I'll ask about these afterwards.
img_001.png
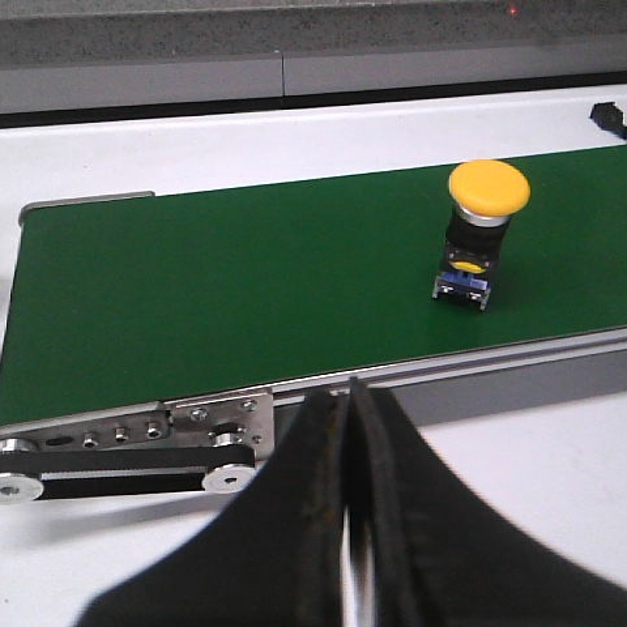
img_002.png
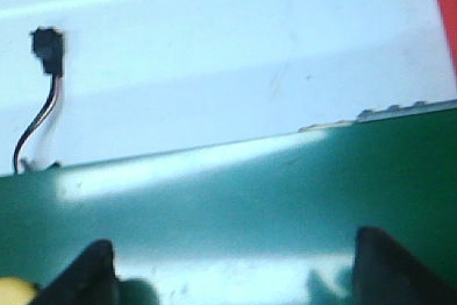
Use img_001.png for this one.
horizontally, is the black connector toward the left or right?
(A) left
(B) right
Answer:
(B) right
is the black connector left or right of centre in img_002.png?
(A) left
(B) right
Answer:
(A) left
